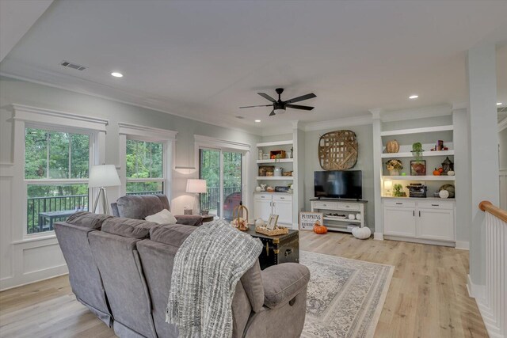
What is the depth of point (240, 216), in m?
3.621
